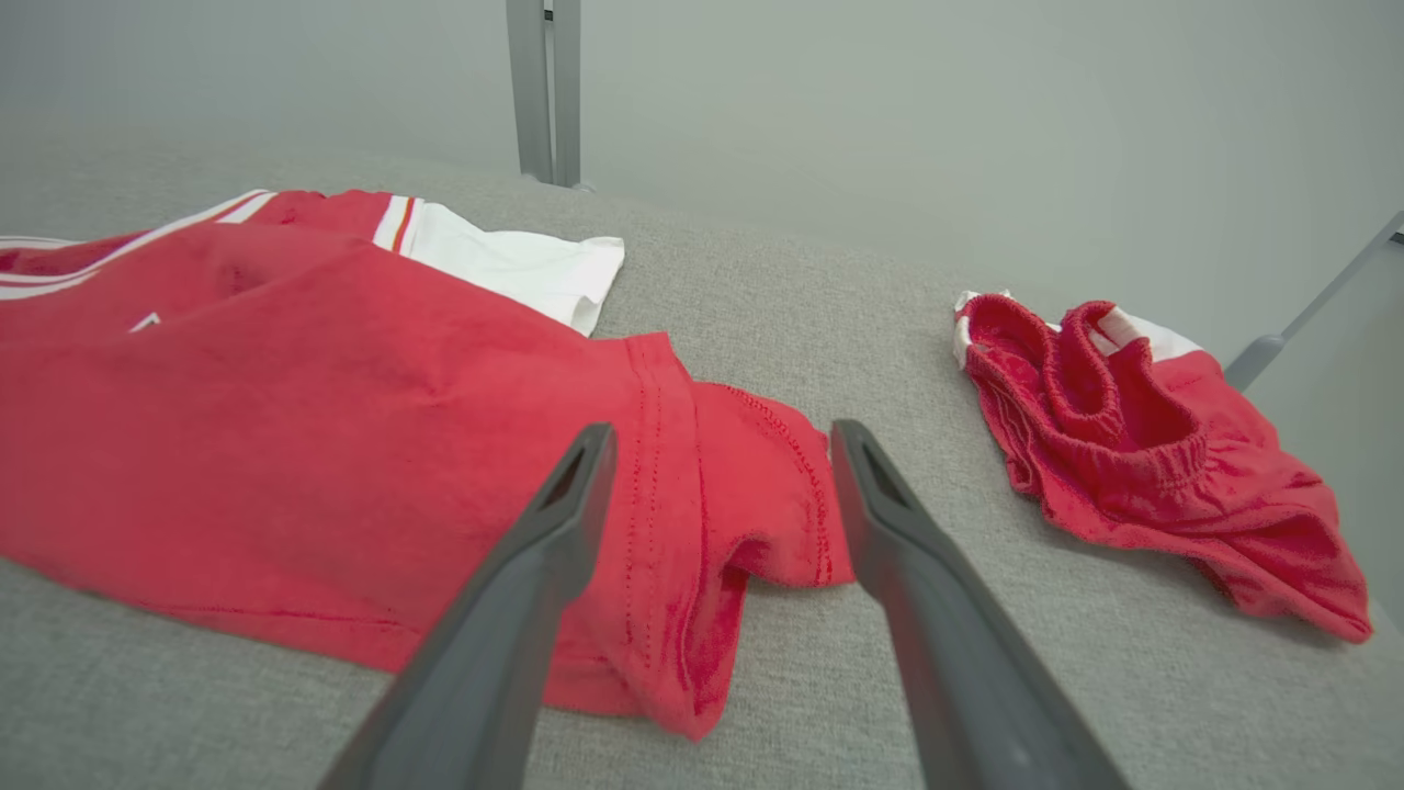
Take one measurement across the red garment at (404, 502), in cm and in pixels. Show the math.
Real size ~ 11.3 cm
Edge pixels: (365, 664), (458, 280)
Apparent size = sqrt((458 - 365)**2 + (664 - 280)**2) = 395 px
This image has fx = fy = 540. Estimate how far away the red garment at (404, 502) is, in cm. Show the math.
Depth = focal length * real size / apparent size = 540 * 11.3 / 395 = 15.4 cm
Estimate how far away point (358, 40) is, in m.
0.607
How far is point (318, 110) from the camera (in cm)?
66.7
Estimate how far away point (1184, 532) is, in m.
0.202
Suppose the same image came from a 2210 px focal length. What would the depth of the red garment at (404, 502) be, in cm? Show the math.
Depth = focal length * real size / apparent size = 2210 * 11.3 / 395 = 63.2 cm
